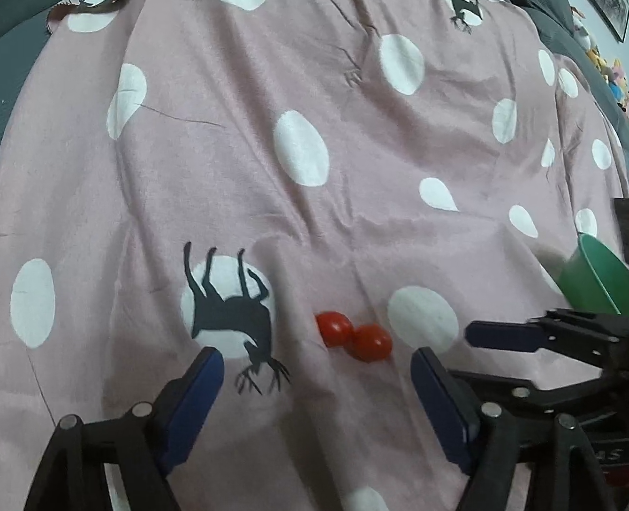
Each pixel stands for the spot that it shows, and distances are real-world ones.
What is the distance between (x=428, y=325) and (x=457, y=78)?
29.2 cm

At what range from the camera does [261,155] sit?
22.5cm

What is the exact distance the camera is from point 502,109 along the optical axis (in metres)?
0.312

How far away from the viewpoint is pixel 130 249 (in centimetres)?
17.1

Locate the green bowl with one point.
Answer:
[595, 276]

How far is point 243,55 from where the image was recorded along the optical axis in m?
0.208

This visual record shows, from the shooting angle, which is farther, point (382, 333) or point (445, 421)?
point (382, 333)

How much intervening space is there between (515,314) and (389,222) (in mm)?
166

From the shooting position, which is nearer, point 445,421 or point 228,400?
point 445,421

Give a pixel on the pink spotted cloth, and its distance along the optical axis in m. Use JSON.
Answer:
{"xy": [237, 166], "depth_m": 0.210}

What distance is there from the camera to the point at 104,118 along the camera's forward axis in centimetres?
17.6

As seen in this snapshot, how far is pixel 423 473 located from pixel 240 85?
32.7cm

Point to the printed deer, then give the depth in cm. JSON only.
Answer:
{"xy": [232, 311], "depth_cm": 18.6}

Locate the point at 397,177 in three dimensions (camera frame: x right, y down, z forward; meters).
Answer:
(0.095, -0.092, 0.315)

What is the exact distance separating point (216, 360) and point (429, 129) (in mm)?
326

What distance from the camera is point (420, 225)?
28.6cm

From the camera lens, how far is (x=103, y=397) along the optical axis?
117 mm

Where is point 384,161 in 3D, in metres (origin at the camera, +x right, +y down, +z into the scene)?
(0.079, -0.109, 0.311)

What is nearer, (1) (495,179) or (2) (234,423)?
(2) (234,423)

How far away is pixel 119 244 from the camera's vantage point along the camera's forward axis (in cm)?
17.1
